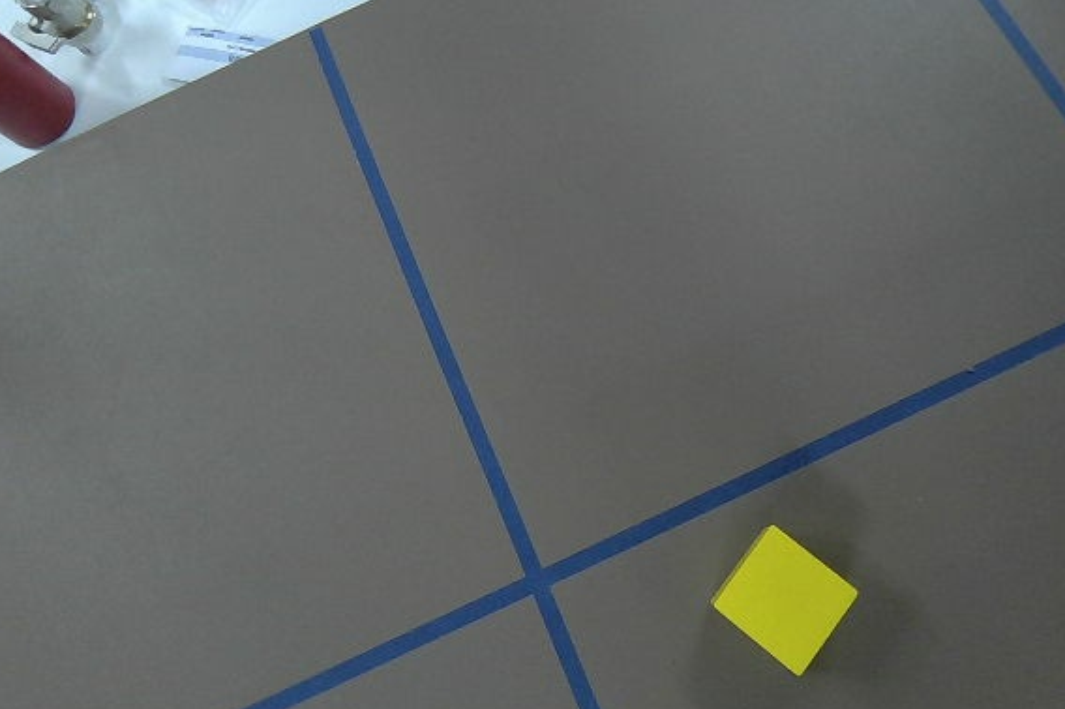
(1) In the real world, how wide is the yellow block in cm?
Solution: 5.2
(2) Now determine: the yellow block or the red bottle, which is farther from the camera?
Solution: red bottle
